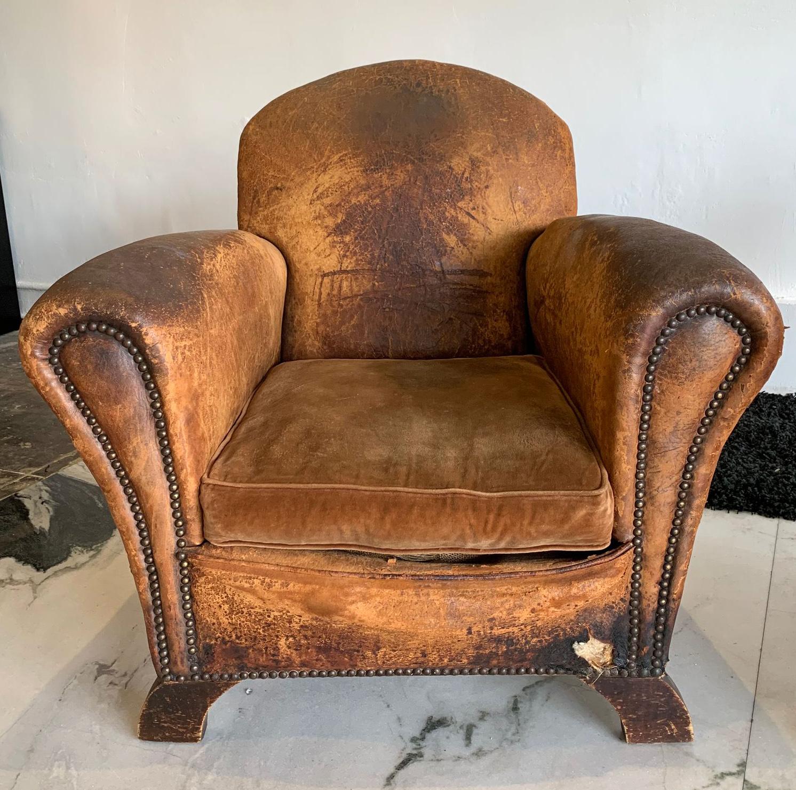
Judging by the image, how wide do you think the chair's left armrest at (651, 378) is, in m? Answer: 0.252
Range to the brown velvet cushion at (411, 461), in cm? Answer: 139.0
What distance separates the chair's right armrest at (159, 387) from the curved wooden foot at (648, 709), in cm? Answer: 71.6
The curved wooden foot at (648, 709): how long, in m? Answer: 0.148
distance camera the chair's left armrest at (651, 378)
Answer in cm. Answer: 134.5
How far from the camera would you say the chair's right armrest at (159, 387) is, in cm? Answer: 134.7
